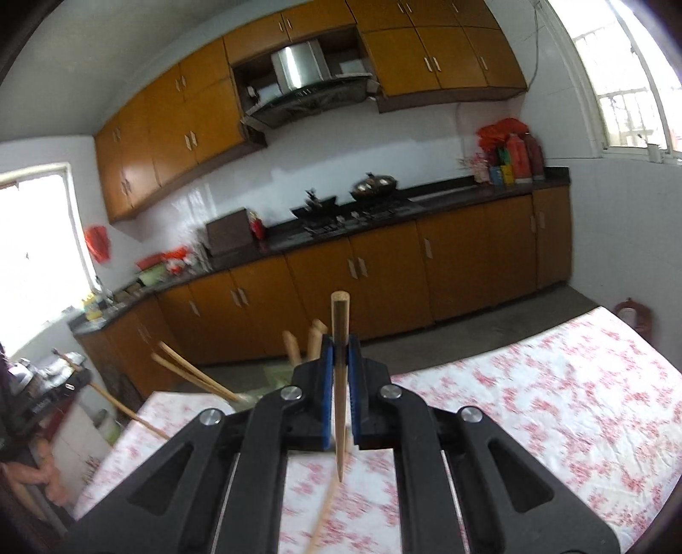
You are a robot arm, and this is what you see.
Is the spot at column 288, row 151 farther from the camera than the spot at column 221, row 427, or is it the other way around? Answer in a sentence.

For the spot at column 288, row 151 versus the spot at column 221, row 427, the deeper object is the spot at column 288, row 151.

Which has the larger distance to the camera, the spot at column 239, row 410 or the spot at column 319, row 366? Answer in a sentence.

Of the two, the spot at column 239, row 410 and the spot at column 319, row 366, the farther is the spot at column 239, row 410.

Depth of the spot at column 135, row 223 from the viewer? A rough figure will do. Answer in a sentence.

The distance from the camera to the spot at column 135, row 223 comes out to 2.00 meters.

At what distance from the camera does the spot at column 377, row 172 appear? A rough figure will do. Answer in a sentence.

The spot at column 377, row 172 sits 1.75 meters from the camera.

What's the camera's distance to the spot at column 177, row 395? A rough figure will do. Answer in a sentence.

In camera coordinates, the spot at column 177, row 395 has a depth of 0.54 meters.

